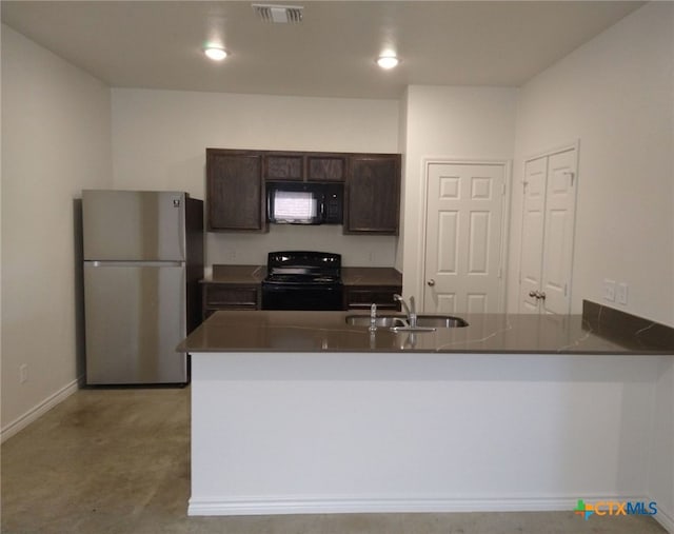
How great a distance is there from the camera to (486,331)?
8.55ft

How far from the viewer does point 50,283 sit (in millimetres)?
3602

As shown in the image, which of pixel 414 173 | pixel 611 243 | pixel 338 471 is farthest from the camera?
pixel 414 173

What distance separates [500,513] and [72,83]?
4312 millimetres

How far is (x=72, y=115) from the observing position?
394cm

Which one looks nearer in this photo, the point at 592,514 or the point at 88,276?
the point at 592,514

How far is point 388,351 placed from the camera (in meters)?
2.21

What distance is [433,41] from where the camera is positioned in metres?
3.21

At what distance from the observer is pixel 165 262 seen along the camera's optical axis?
4023 millimetres

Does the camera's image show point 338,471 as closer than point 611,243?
Yes

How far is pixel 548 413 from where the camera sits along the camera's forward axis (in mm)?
2416

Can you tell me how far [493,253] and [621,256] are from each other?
66.4 inches

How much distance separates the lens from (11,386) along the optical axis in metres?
3.18

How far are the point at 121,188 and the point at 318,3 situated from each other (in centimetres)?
299

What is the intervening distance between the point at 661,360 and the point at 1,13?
164 inches

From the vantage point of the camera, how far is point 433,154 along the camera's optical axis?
14.2 ft

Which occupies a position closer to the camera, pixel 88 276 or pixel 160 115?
pixel 88 276

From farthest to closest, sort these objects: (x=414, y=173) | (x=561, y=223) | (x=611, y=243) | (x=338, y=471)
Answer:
(x=414, y=173), (x=561, y=223), (x=611, y=243), (x=338, y=471)

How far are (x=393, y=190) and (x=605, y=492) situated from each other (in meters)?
2.97

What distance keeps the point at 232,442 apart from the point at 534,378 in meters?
1.53

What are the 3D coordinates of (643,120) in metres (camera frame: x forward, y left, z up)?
(2.57, -1.64, 0.78)

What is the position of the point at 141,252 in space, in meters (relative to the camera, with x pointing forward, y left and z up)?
(3.98, 1.62, 0.12)

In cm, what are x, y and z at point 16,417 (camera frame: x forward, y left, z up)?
(324, 216, -102)
